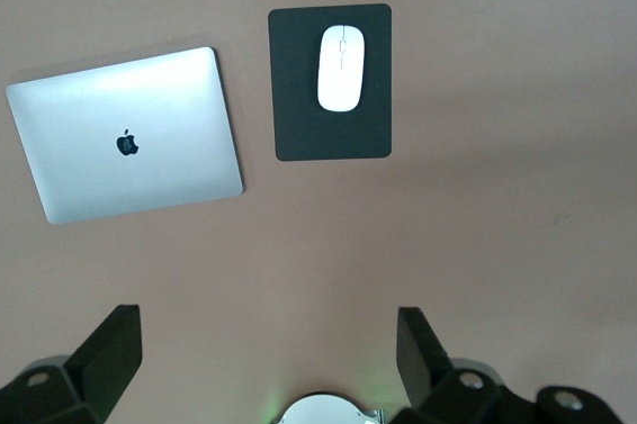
Zoomed in at the bottom of this image and scrolling up, which of the laptop or the mouse comes into view first?
=> The laptop.
Would the claim 'the mouse sits to the left of the laptop from the camera's view' be accurate?
=> No.
If a bug swapped left and right in a detector, which object would it wrongly call the left one, the laptop or the mouse?
=> The mouse.
Is the laptop more likely than the mouse to fit entirely within the robot hand?
=> No.
If a slot were just wide enough for the laptop to pass through, could the mouse pass through it too?
=> Yes.
Suppose the image is mirrored top-to-bottom; is the laptop then positioned lower in it than the mouse?
=> No.
